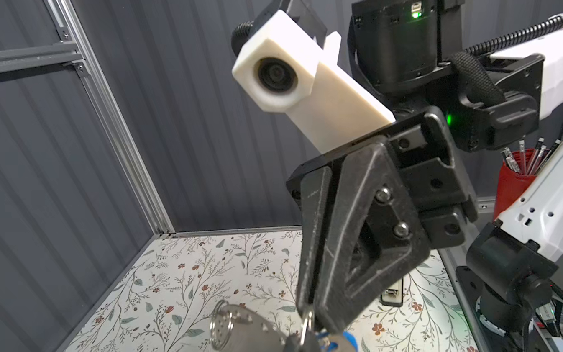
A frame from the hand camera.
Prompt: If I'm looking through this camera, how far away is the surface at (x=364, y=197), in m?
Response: 0.127 m

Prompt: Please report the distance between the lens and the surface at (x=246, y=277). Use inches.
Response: 23.3 in

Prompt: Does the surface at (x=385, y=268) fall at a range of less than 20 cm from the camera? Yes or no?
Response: Yes

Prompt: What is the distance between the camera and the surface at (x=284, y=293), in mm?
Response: 534 mm

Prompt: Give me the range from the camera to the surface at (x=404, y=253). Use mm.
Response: 139 mm

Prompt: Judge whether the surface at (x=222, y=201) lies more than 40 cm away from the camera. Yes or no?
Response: Yes

